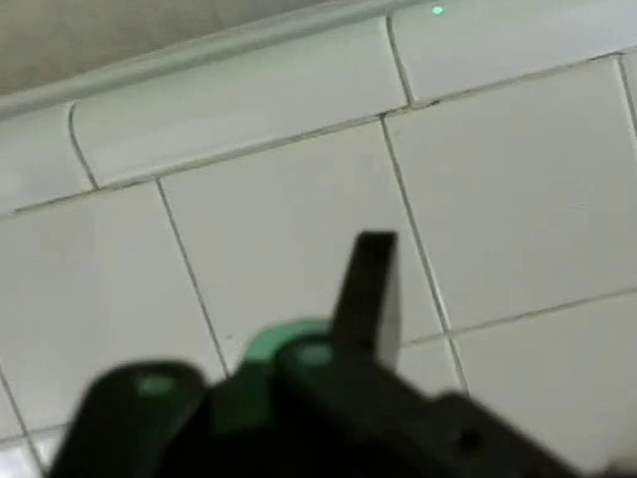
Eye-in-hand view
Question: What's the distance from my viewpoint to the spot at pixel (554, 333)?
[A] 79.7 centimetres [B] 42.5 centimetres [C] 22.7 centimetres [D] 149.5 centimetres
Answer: [B] 42.5 centimetres

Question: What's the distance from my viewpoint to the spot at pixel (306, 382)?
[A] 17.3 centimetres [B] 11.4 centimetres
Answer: [B] 11.4 centimetres

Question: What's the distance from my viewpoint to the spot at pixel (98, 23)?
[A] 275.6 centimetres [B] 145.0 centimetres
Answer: [B] 145.0 centimetres

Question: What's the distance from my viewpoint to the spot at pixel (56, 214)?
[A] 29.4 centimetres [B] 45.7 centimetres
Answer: [B] 45.7 centimetres

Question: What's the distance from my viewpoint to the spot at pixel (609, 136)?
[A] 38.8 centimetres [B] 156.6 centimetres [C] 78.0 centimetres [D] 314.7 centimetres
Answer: [A] 38.8 centimetres

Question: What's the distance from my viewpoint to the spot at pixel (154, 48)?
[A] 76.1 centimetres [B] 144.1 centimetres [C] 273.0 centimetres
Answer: [B] 144.1 centimetres

